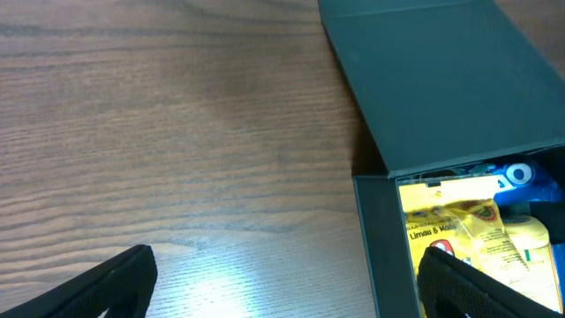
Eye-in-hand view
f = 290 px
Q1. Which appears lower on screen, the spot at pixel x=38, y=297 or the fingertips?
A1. the spot at pixel x=38, y=297

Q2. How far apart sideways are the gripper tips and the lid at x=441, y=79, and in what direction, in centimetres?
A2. 14.2 centimetres to the right

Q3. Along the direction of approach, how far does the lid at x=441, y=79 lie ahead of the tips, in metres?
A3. 0.193 metres

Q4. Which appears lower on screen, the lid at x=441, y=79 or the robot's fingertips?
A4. the robot's fingertips

